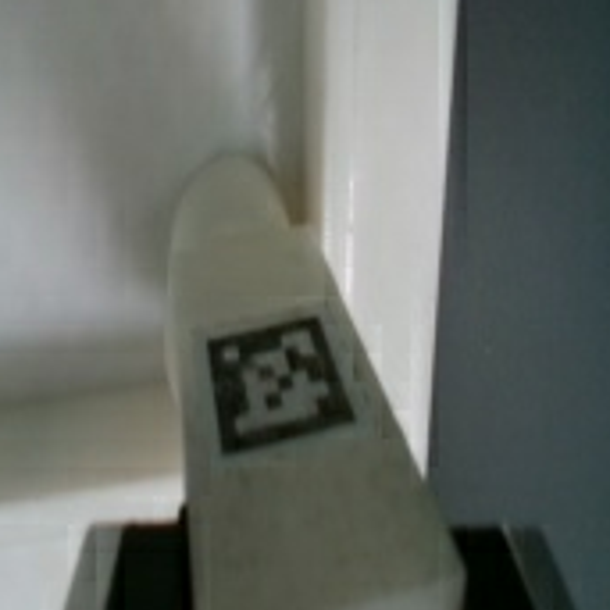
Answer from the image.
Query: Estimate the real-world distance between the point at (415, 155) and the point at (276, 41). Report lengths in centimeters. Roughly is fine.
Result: Roughly 4 centimeters.
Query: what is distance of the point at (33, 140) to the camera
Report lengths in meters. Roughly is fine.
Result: Roughly 0.13 meters.
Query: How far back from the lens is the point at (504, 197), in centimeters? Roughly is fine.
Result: Roughly 16 centimeters.
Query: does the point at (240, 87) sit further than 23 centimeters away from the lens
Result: No.
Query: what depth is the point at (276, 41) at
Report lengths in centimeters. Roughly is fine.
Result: Roughly 14 centimeters.
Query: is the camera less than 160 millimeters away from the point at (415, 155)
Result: Yes.
